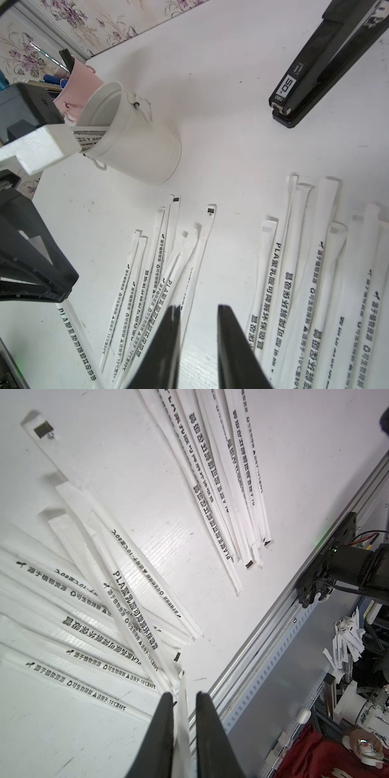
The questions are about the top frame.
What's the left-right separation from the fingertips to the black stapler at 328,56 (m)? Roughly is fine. right 0.13 m
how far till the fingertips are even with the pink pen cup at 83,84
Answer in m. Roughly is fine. roughly 0.36 m
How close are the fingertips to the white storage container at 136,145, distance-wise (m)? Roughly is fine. roughly 0.22 m
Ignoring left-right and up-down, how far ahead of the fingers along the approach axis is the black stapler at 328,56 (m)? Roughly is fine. roughly 0.18 m
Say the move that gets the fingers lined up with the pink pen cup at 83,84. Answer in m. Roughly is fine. left 0.20 m, up 0.08 m
